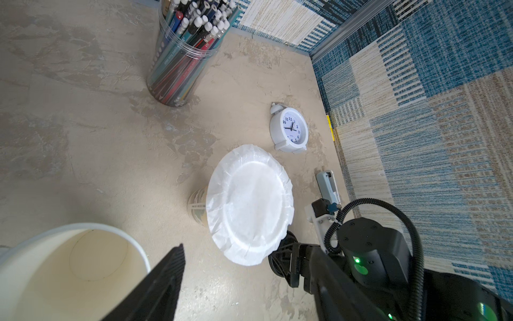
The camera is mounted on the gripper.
**Is it a move to the right to line the TCP up with the white clock at <289, 128>? (Y/N)**
Y

**Along the approach direction, how far must the gripper still advance to reach the white clock at <289, 128> (inches)? Number only.**
15.5

